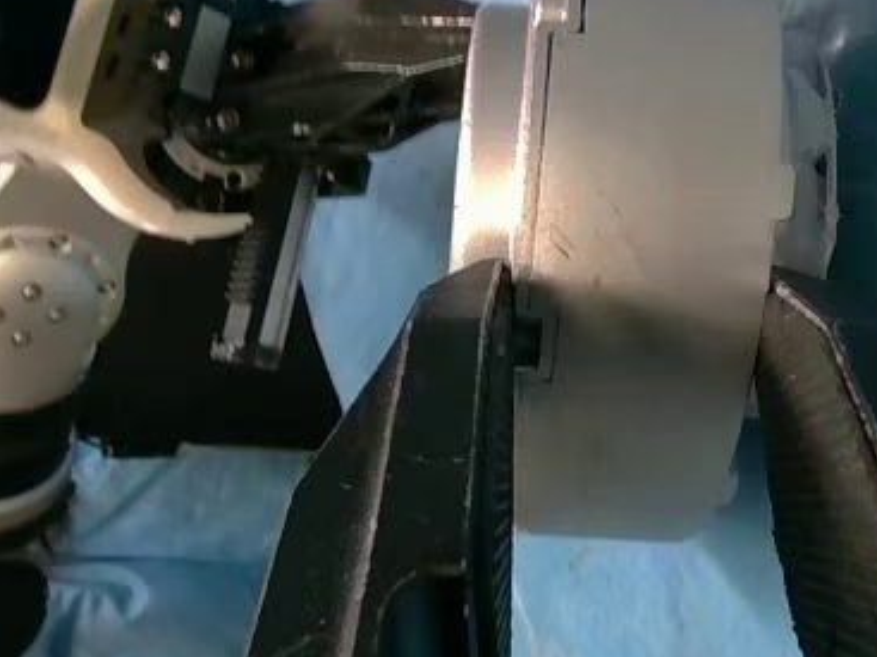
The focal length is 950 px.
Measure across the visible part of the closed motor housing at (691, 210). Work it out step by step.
Actual size ≈ 4.1 cm
Endpoints: (454, 194), (833, 220)
Apparent size = √((833 − 454)² + (220 − 194)²) = 380 px
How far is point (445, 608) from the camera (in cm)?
6.0
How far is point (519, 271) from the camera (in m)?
0.089
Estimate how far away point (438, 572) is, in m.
0.059
